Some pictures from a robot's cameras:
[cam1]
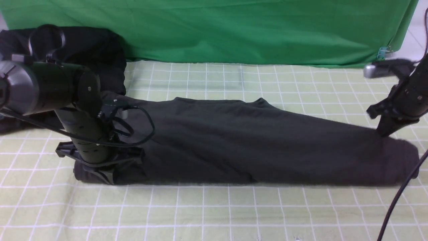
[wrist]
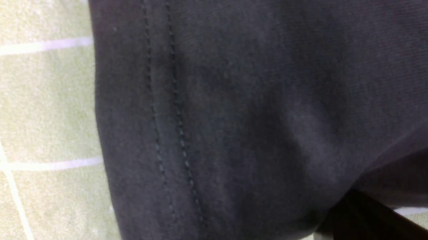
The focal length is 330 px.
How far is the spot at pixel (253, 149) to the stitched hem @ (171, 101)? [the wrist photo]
The distance is about 1.2 inches.
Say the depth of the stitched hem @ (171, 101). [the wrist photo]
The depth is 4.0 inches.
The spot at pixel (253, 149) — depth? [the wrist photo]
Somewhere near 4.0 inches.
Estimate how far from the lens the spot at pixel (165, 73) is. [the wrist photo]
Approximately 4.0 inches.
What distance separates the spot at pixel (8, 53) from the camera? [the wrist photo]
Roughly 4.2 inches.
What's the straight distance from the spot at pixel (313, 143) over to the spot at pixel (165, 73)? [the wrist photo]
Approximately 2.0 inches.
